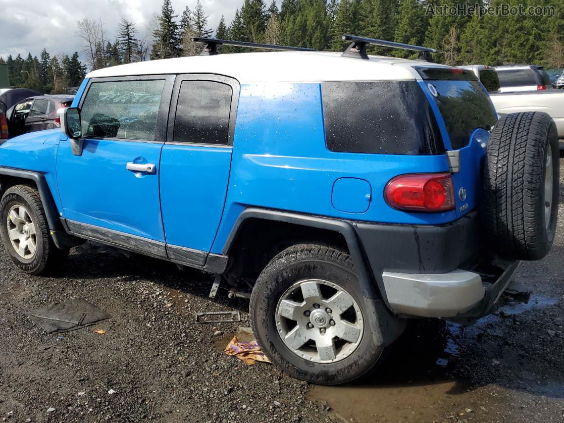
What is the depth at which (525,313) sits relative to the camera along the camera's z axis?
4.23 meters

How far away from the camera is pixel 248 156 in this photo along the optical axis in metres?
3.21

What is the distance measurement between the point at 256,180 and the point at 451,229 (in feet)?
3.69

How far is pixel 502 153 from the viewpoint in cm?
298

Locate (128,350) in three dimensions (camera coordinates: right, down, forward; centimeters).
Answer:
(-106, 96, 365)

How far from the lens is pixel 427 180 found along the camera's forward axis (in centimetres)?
271

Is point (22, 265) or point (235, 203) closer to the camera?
point (235, 203)

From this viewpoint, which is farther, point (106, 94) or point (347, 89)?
point (106, 94)

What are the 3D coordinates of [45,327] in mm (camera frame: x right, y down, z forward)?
(-1792, 877, 3995)

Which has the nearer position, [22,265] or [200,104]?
[200,104]

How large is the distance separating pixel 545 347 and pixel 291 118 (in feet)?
7.73

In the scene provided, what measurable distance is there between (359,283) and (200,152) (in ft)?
4.36

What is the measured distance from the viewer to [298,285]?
3.14m

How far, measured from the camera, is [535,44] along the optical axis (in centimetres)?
6354

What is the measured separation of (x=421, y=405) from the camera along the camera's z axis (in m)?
3.06

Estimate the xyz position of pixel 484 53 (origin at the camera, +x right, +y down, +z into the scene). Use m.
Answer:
(24.88, -19.36, 66.40)

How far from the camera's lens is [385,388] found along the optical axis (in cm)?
323

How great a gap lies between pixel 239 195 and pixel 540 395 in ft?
6.92

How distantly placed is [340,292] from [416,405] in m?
0.77

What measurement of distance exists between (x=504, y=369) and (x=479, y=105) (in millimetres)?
1707

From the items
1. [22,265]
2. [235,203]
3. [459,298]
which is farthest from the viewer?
[22,265]

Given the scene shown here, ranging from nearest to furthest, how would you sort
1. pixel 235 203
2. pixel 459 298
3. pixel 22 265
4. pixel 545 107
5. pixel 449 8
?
pixel 459 298
pixel 235 203
pixel 22 265
pixel 545 107
pixel 449 8

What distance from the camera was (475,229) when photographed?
3.01 metres
